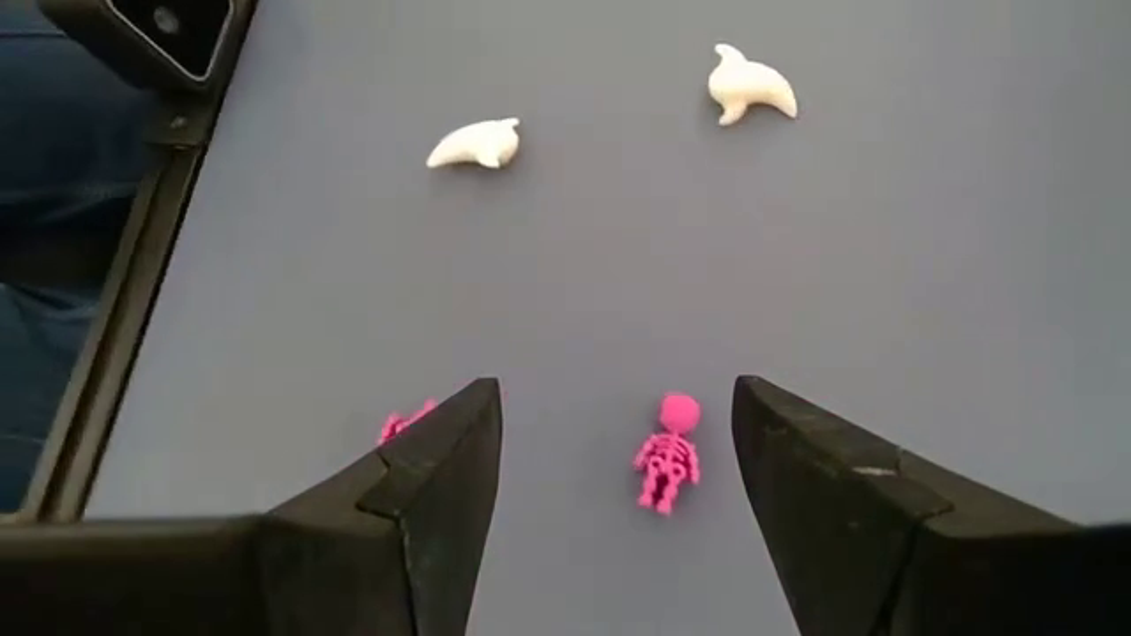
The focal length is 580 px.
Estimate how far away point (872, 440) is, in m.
0.078
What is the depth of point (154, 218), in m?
0.214
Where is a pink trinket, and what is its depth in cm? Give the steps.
Location: (665, 460)
Opposite edges: (665, 514), (669, 394)
Apparent size = √((669 − 665)² + (514 − 394)²) = 120 px
Physical size ≈ 3.4 cm
Depth = focal length × physical size ÷ apparent size = 580 × 3.4 ÷ 120 = 16.4 cm
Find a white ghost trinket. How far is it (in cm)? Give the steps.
Location: (744, 82)
Opposite edges: (707, 86), (783, 78)
Apparent size = √((783 − 707)² + (86 − 78)²) = 76 px
Physical size ≈ 2.6 cm
Depth = focal length × physical size ÷ apparent size = 580 × 2.6 ÷ 76 = 19.8 cm
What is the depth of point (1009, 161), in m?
0.192
